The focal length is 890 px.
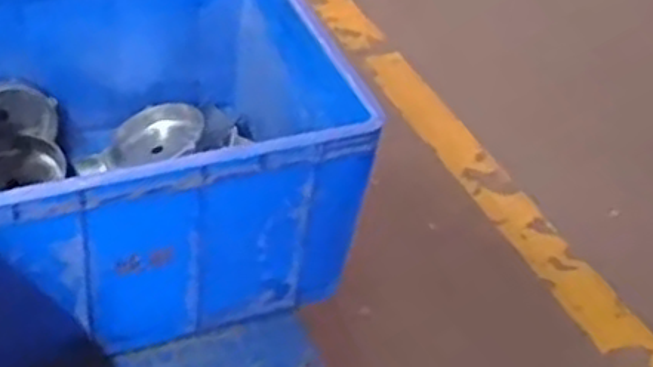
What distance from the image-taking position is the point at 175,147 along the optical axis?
1.246 m

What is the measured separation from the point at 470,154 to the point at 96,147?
2.677 feet

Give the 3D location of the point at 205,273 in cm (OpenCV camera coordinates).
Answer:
(-14.0, 10.3, 101.9)

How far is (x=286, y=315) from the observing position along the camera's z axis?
110.8cm

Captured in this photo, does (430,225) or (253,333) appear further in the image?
(430,225)

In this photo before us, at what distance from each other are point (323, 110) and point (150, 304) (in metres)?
0.302

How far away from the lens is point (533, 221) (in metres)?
1.699

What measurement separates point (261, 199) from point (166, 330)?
0.211 metres

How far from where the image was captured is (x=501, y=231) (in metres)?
1.682

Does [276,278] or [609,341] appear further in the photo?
[609,341]

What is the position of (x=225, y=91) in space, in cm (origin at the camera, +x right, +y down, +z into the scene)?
(-15.5, -14.2, 135.6)

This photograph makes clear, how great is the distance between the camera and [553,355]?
5.233 feet

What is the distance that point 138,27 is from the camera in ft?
4.044

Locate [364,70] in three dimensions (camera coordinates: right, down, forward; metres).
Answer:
(0.083, -0.249, 1.964)

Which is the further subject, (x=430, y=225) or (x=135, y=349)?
(x=430, y=225)

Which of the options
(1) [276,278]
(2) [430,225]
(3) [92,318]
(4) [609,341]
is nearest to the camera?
(3) [92,318]

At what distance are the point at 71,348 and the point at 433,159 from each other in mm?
921

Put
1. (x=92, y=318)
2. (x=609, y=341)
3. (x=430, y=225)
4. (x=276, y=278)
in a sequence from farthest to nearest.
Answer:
1. (x=430, y=225)
2. (x=609, y=341)
3. (x=276, y=278)
4. (x=92, y=318)

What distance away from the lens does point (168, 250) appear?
95.5 cm

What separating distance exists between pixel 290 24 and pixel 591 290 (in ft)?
2.576

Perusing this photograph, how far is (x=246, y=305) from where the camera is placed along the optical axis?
42.49 inches

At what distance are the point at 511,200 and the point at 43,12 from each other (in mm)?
984

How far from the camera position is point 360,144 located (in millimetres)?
942
